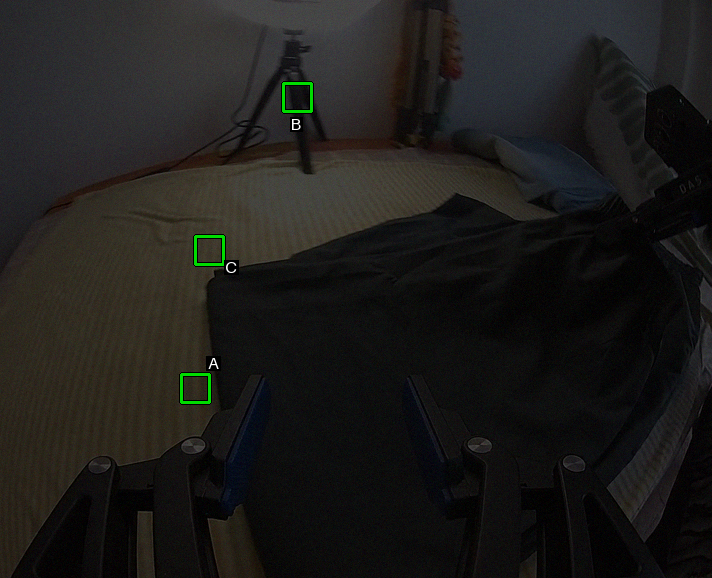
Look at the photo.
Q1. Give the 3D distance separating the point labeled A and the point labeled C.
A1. It comes to 134 mm.

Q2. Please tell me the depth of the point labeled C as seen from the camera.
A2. Looks like 264 mm.

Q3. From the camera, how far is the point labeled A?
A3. It's roughly 174 mm from the lens.

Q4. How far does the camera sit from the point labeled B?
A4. About 365 mm from the camera.

